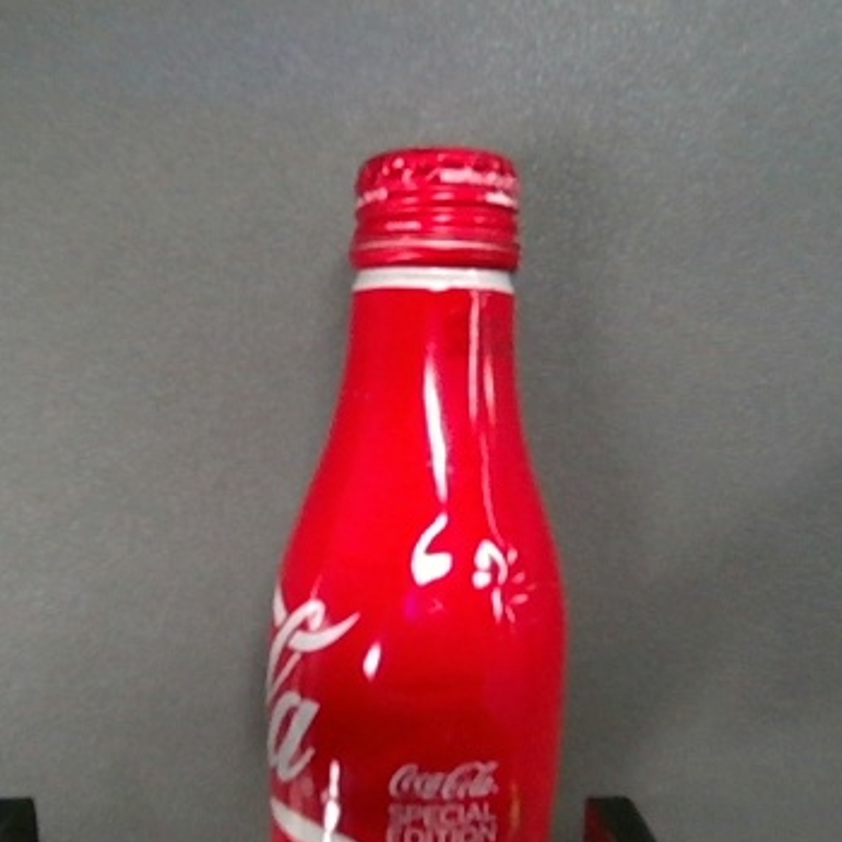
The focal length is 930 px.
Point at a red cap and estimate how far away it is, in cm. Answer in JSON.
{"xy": [431, 205], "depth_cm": 14.5}
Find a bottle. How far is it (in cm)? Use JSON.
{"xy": [414, 653], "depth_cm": 14.0}
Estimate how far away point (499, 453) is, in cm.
14.8
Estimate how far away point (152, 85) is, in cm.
18.2
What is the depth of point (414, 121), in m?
0.180
